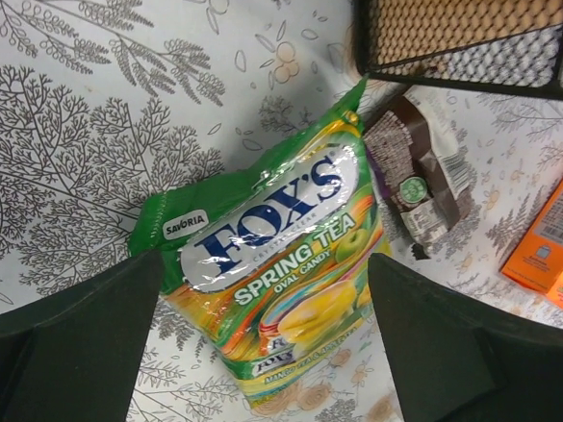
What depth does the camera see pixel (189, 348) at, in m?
roughly 0.217 m
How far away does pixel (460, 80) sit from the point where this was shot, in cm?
roughly 14.3 cm
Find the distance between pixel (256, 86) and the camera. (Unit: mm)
roughly 173 mm
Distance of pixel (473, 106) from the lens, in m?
roughly 0.250 m
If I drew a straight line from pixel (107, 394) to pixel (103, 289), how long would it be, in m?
roughly 0.029 m
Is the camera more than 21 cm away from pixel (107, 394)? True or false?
false
